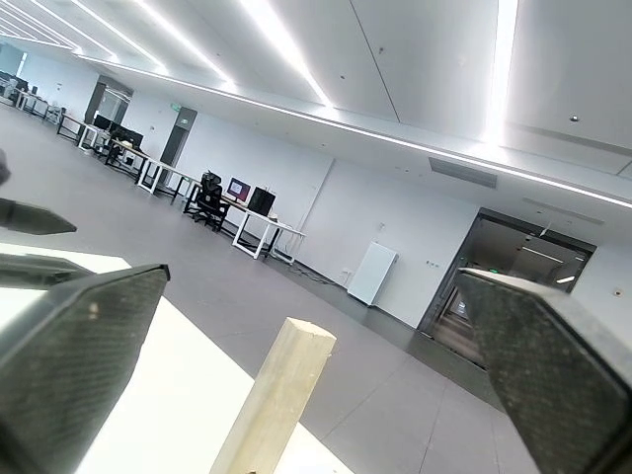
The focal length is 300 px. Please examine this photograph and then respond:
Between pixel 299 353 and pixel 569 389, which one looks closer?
pixel 569 389

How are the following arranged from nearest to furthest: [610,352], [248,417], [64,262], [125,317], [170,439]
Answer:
1. [610,352]
2. [125,317]
3. [248,417]
4. [64,262]
5. [170,439]

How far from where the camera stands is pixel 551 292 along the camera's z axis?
6.4 centimetres

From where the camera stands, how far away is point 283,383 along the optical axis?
7.00 inches

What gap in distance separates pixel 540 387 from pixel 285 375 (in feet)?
0.460

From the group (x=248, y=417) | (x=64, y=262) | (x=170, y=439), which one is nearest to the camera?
(x=248, y=417)

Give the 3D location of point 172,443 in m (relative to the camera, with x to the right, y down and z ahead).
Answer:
(-0.160, 0.213, 0.338)

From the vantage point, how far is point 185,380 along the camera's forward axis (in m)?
0.446

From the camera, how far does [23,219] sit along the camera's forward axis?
0.277 metres

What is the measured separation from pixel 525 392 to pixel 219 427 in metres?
0.417

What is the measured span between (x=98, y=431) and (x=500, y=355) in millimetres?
94

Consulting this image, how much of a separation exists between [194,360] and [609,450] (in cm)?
54.0

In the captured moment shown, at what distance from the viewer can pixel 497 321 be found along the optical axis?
0.075 metres

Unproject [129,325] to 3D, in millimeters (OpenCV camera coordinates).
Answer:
(-45, 17, 73)

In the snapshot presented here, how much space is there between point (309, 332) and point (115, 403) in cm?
12.1

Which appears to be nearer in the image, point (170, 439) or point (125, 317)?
point (125, 317)

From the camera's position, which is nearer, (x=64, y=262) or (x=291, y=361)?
(x=291, y=361)

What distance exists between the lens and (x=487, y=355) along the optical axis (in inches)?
3.14

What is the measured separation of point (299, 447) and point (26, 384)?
456 millimetres

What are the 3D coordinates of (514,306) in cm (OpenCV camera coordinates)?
(4.6, 1.2, 6.9)

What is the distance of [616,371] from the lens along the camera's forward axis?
0.151 feet

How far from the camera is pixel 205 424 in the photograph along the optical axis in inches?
15.23

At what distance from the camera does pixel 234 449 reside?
0.172 m
